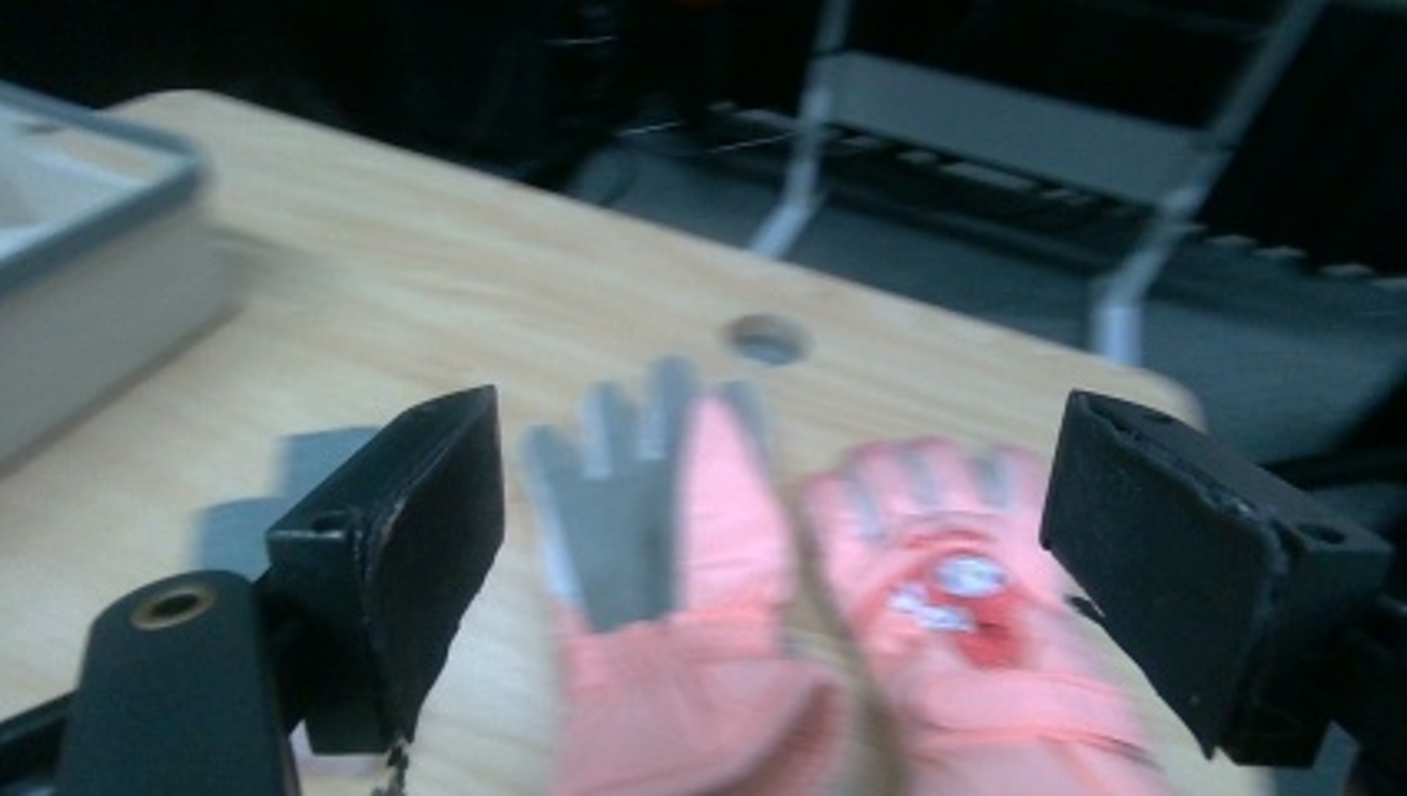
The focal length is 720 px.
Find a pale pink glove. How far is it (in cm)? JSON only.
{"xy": [1017, 724], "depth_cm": 22.5}
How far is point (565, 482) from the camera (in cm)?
30.9
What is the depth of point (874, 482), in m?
0.319
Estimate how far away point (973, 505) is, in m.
0.297
